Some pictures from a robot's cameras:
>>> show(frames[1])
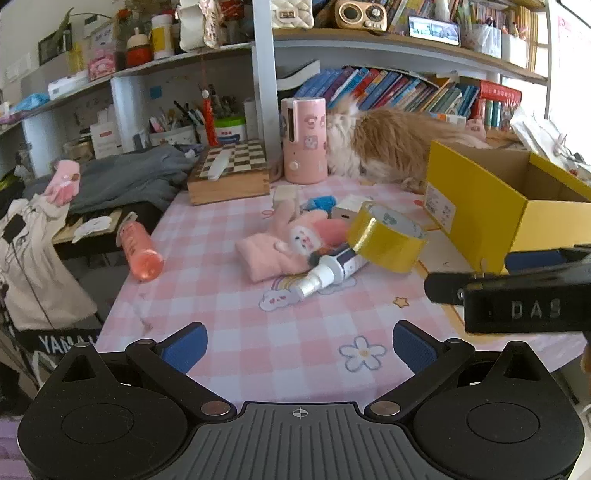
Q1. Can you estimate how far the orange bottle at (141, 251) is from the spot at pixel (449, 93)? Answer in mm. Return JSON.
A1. {"result_mm": 869}

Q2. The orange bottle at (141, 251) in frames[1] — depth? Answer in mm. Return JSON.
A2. {"result_mm": 305}

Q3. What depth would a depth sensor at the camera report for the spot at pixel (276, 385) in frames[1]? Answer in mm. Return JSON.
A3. {"result_mm": 204}

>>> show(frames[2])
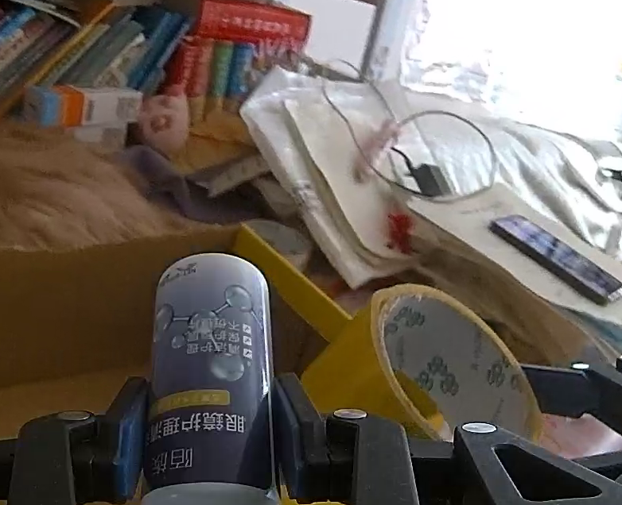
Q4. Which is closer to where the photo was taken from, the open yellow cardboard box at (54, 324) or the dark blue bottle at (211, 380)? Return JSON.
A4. {"result": "dark blue bottle"}

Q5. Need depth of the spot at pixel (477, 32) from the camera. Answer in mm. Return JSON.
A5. {"result_mm": 1539}

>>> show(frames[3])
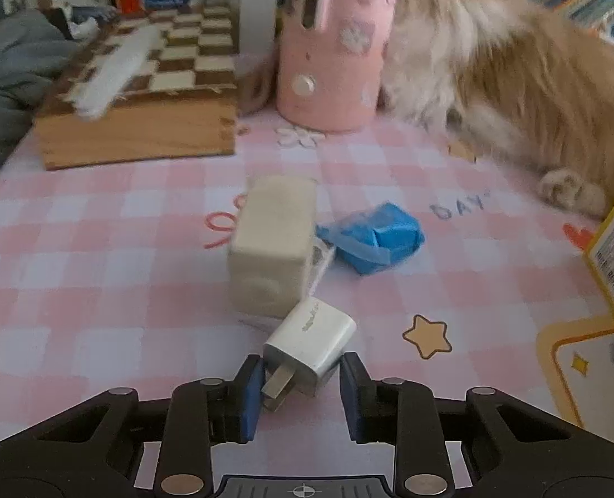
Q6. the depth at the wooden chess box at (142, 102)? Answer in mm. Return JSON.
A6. {"result_mm": 242}

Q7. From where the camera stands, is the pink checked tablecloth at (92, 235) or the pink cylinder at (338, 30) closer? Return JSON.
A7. {"result": "pink checked tablecloth"}

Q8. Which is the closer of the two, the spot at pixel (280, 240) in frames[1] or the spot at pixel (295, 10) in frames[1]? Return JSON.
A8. {"result": "spot at pixel (280, 240) in frames[1]"}

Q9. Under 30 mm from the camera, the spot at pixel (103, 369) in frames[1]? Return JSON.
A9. {"result": false}

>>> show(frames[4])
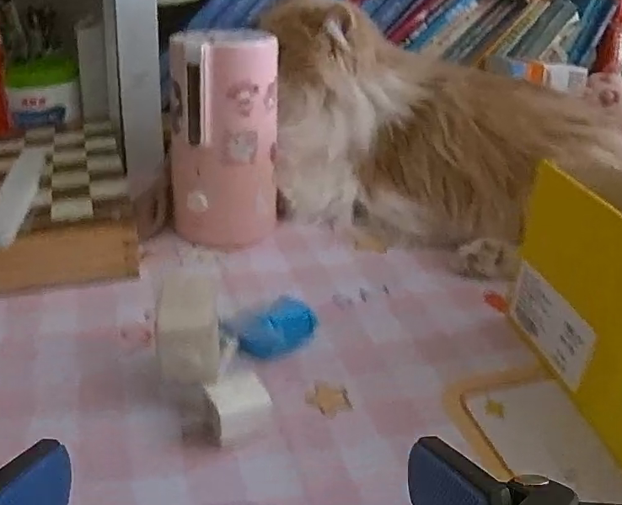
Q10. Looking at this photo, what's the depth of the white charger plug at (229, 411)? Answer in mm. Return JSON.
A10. {"result_mm": 292}

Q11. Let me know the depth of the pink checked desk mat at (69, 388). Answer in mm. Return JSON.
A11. {"result_mm": 330}

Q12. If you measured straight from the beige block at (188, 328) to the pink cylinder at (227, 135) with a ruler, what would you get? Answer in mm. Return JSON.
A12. {"result_mm": 193}

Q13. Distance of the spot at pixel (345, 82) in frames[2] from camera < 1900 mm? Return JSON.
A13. {"result": true}

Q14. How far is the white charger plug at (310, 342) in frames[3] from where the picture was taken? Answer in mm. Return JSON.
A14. {"result_mm": 138}

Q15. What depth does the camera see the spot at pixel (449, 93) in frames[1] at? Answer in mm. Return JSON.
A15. {"result_mm": 693}

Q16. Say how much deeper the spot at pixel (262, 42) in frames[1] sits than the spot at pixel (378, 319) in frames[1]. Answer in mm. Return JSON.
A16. {"result_mm": 276}

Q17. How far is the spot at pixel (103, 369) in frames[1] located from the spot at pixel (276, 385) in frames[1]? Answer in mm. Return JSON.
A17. {"result_mm": 163}

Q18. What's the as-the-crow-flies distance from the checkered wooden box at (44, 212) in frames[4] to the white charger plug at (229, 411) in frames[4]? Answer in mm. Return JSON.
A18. {"result_mm": 228}

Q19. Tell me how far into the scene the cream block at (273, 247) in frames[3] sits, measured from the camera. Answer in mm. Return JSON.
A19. {"result_mm": 153}

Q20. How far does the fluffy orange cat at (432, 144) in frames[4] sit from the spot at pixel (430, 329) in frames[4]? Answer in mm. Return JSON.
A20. {"result_mm": 176}

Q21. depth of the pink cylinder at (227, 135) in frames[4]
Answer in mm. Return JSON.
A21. {"result_mm": 449}

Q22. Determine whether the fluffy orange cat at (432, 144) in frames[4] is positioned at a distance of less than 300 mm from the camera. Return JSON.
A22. {"result": false}

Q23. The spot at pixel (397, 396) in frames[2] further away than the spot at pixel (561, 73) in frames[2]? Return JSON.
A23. {"result": false}

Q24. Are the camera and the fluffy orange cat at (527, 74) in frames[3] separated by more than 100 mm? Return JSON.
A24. {"result": true}

